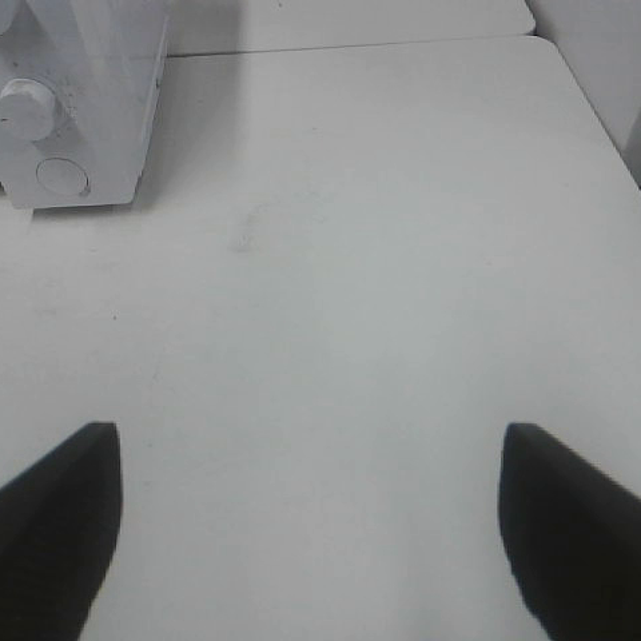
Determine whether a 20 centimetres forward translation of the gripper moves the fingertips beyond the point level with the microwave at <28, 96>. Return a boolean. false
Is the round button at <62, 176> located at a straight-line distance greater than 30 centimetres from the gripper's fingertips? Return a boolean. true
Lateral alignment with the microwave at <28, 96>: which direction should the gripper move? left
